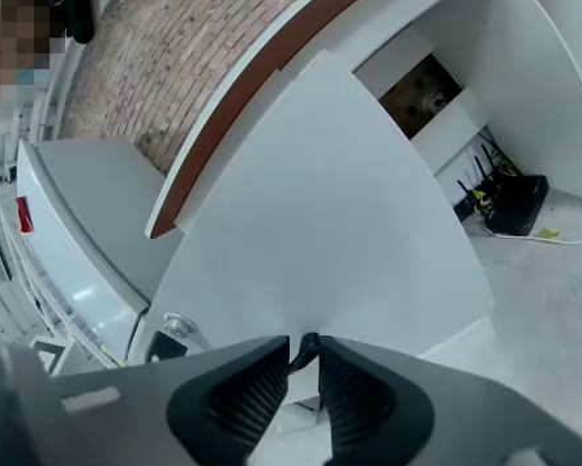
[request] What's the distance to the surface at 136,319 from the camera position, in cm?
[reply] ~41.6cm
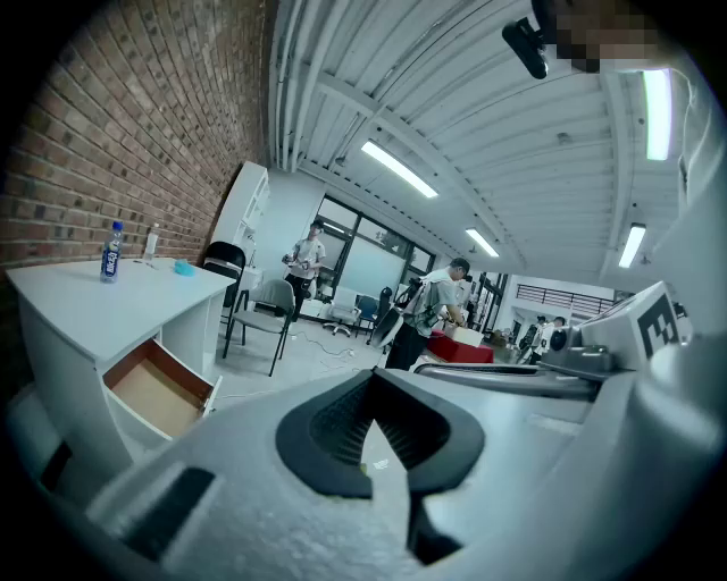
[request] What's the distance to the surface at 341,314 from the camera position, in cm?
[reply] ~298.4cm
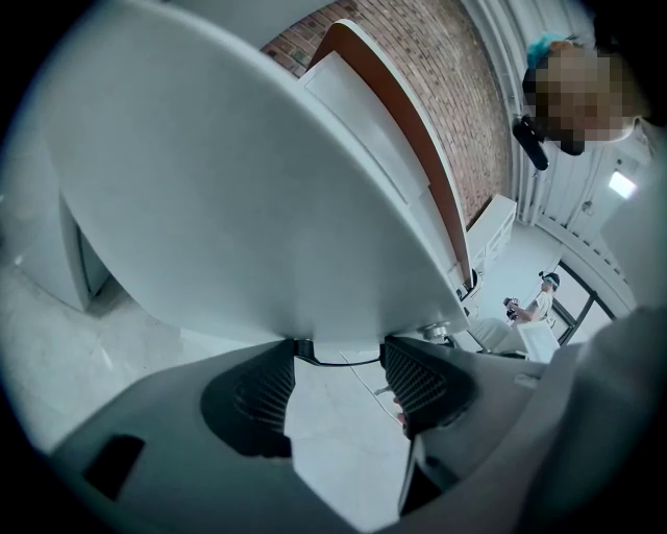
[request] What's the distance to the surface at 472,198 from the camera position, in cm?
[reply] ~122.1cm
